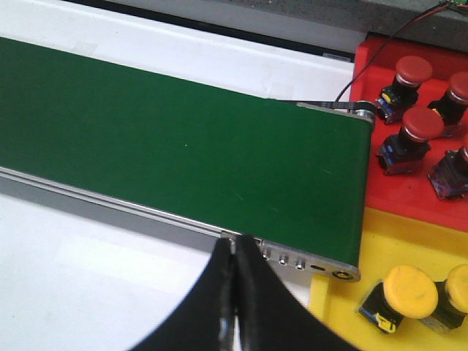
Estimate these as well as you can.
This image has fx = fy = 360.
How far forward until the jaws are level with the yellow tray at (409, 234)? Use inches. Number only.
8.4

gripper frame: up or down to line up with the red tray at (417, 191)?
down

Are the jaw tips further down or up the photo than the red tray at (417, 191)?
Down.

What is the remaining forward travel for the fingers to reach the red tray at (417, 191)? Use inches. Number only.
10.3

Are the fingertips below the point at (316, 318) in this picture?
No.

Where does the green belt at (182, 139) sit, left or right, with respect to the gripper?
left

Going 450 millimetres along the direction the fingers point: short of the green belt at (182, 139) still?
No.

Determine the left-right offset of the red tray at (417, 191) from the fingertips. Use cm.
right 19.6

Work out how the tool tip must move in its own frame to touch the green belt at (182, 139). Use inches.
left 2.0; down 0.9; forward 9.1

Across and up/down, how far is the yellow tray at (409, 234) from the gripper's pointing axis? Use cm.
right 17.0; down 11.5

